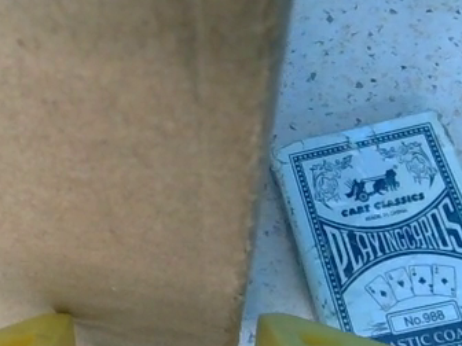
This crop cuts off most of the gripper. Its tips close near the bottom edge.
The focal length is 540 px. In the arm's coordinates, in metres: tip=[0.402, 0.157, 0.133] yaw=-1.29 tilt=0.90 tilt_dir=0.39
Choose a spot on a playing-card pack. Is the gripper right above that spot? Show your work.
Playing-card pack: pixel (399, 254)
Where the gripper would land: (164, 339)
Offset right in the picture ≈ 0.069 m
Offset up in the picture ≈ 0.034 m
Picture right, in the arm's axes = (cos(yaw), sin(yaw)) = (cos(-1.29), sin(-1.29)) = (0.277, -0.961)
Picture up, in the arm's axes = (-sin(yaw), cos(yaw)) = (0.961, 0.277)
Move = offset right * picture right + offset up * picture up = 0.069 * (0.277, -0.961) + 0.034 * (0.961, 0.277) = (0.052, -0.057) m
Target = tip + move = (0.402, 0.157) + (0.052, -0.057) = (0.454, 0.100) m
Length of the move = sqrt(0.052^2 + (-0.057)^2) = 0.077 m
Lined up (within 0.02 m)? 0.077 >= 0.02, so no
